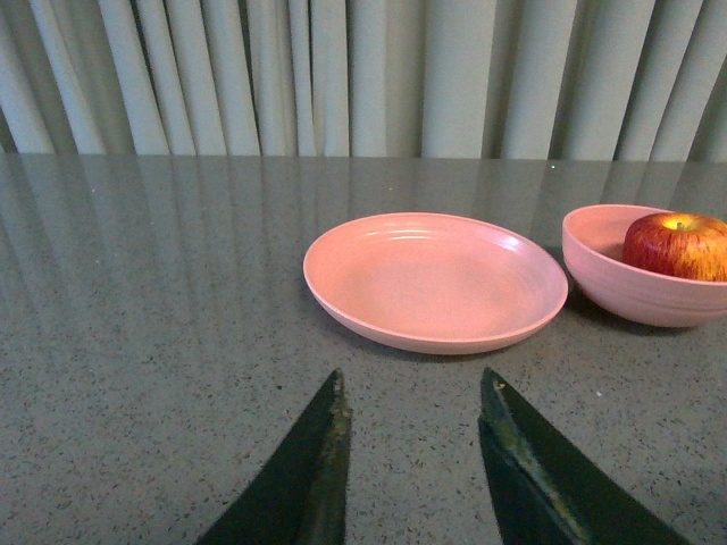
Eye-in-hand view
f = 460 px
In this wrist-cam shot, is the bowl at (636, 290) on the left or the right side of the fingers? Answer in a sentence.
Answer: Aligning the TCP with the bowl at (636, 290) requires a shift to the right.
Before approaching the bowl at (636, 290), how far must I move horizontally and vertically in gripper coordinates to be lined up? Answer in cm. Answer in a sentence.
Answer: It's 17 cm to the right and 8 cm down in the gripper's frame.
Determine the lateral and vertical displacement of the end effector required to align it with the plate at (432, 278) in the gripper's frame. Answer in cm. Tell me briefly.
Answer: You'd move 5 cm to the right and 12 cm down.
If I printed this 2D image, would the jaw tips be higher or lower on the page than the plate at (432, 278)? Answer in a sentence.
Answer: In the 2D image, the jaw tips appear lower than the plate at (432, 278).
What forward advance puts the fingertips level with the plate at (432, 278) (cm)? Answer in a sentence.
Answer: Measured along the approach axis, the fingertips are short of the plate at (432, 278) by 25 cm.
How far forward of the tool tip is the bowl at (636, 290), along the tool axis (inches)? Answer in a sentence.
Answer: Along the tool axis, the bowl at (636, 290) sits beyond the tool tip by 7 in.
